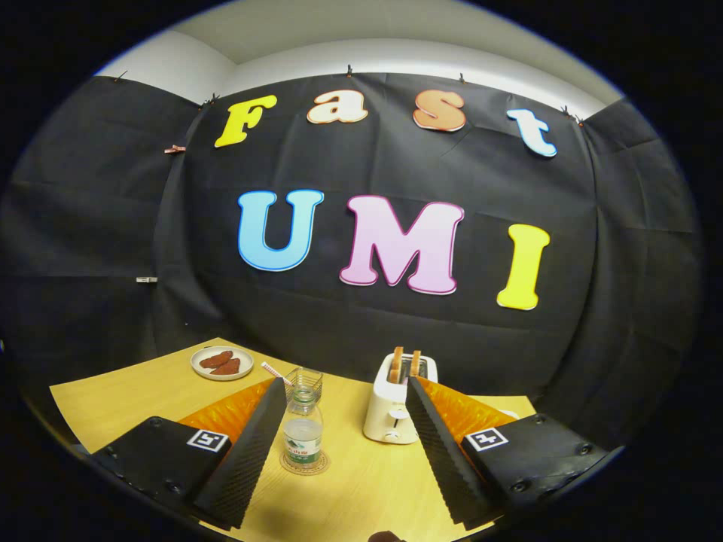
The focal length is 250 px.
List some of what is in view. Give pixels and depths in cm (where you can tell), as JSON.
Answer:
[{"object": "striped straw", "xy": [274, 371]}, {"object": "round coaster", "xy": [318, 465]}, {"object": "small clear bottle", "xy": [303, 433]}, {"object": "wooden table", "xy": [117, 399]}, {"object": "clear glass cup", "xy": [304, 382]}, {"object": "white plate", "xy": [222, 363], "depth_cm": 60.3}]

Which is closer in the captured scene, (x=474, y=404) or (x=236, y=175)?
(x=474, y=404)

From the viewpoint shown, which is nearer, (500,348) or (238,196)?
(500,348)

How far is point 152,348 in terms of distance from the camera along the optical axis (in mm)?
834

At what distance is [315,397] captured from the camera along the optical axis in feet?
1.660

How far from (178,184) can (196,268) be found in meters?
0.520

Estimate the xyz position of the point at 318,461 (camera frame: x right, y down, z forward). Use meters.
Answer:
(-0.072, 0.398, 0.312)

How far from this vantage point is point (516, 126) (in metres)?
0.630

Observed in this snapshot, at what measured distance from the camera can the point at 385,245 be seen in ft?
2.341

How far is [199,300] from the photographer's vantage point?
2.959ft

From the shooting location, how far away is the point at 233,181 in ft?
2.734

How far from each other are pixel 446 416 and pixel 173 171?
1428 millimetres

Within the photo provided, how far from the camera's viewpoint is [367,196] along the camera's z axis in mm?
725

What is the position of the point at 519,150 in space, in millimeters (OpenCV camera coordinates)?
(561, -491, 637)

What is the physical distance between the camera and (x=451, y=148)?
2.232ft

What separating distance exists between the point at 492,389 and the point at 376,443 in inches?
19.87

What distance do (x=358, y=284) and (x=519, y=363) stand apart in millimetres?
621

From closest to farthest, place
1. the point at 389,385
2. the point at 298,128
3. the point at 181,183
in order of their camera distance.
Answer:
the point at 389,385
the point at 298,128
the point at 181,183
